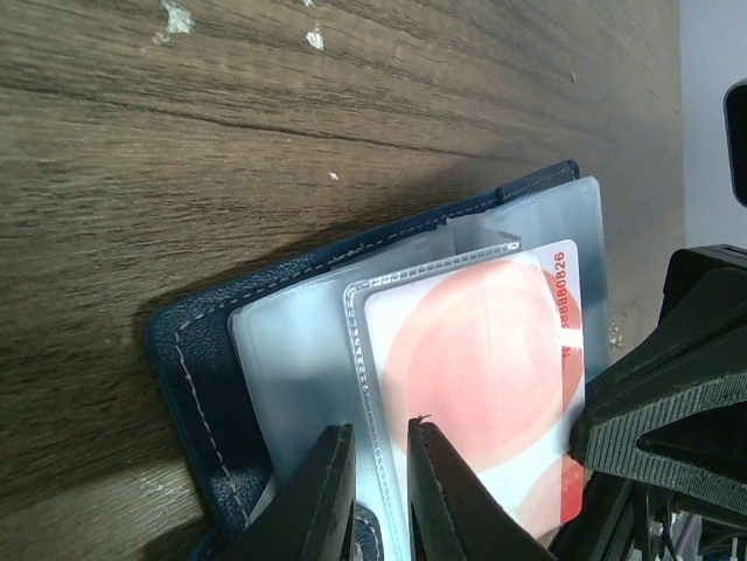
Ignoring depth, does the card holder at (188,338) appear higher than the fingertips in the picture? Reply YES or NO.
YES.

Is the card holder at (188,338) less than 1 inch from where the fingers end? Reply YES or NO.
NO.

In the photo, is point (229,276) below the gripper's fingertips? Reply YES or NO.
NO.

